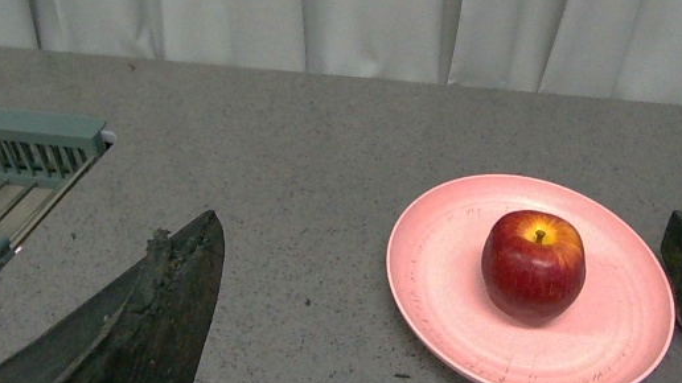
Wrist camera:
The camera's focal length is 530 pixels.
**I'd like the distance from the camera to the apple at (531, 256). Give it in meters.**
0.377 meters.

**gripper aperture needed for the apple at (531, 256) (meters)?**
0.074 meters.

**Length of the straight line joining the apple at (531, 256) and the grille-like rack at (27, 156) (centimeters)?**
57.9 centimeters.

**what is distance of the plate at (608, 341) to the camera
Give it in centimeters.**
40.1 centimeters.

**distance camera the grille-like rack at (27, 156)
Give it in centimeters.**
61.1 centimeters.

